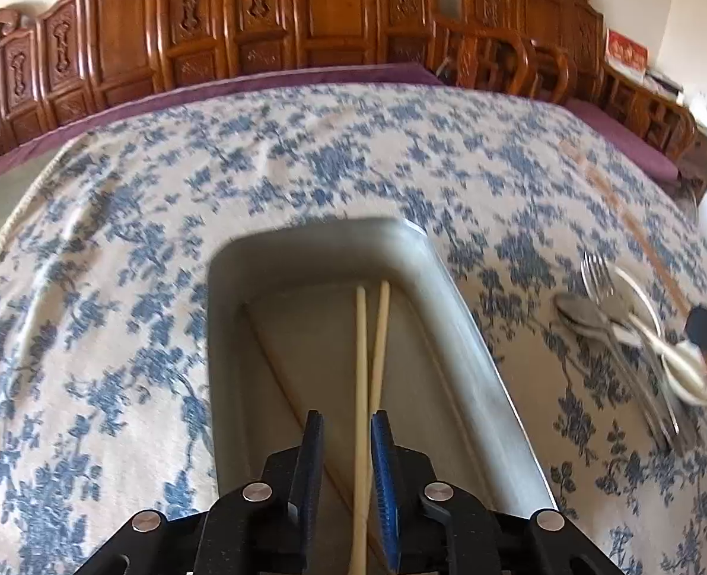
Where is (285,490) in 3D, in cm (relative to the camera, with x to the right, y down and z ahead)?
(-1.7, 4.9, 7.8)

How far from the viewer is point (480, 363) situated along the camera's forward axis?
159mm

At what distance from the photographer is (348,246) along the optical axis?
0.222 metres

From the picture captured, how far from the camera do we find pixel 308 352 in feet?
0.690

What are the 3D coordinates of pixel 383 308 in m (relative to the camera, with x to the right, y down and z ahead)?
(0.019, 0.013, 0.228)

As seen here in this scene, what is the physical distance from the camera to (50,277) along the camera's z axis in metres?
0.238

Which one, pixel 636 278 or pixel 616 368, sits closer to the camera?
pixel 616 368

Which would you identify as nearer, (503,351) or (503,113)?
(503,351)

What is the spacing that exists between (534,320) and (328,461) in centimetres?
17.1

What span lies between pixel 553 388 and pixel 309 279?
17.3 centimetres

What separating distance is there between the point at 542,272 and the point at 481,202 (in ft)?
0.316

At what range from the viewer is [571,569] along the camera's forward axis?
0.143 ft

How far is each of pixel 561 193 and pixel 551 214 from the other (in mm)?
62

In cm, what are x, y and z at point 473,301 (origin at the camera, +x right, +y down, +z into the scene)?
(8.3, 0.8, 24.5)

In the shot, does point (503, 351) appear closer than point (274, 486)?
No

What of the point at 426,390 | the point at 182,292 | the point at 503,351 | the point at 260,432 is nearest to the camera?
the point at 260,432

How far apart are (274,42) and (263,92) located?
26.18 inches

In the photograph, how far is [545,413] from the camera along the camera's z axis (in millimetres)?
189

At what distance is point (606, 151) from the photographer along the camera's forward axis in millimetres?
509

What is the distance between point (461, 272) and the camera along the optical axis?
26.2 cm

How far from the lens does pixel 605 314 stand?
23.5 centimetres

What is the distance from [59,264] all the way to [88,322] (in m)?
0.087

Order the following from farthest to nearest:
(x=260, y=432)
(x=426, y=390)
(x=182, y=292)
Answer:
(x=182, y=292) > (x=426, y=390) > (x=260, y=432)
